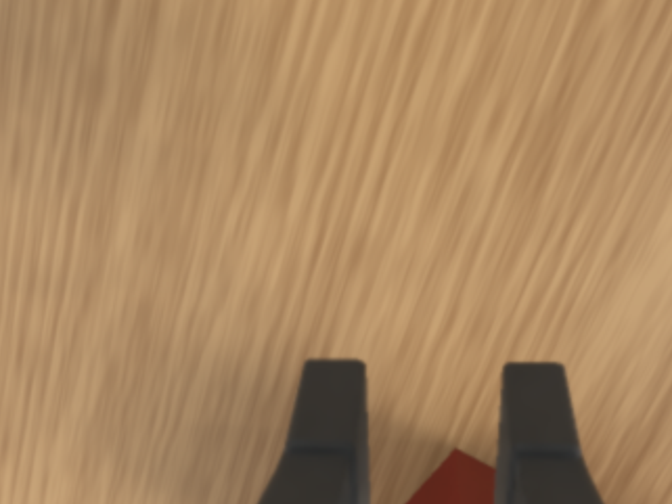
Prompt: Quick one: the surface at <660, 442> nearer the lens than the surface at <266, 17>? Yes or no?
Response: no

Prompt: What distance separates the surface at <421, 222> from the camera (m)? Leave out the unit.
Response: 0.140

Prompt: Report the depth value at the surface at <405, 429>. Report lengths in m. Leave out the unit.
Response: 0.159

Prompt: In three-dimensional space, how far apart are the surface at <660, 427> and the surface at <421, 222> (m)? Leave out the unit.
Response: 0.059

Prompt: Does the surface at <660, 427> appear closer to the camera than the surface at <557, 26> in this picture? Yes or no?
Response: no

